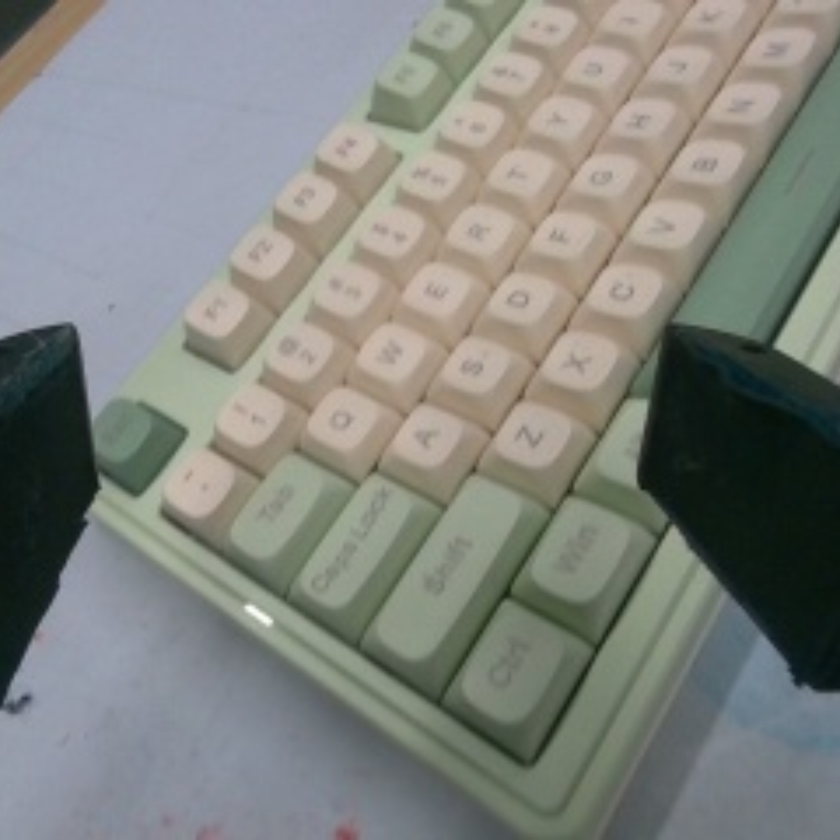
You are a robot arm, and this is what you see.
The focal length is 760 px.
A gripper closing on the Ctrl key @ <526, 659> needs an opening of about 0.016 m.
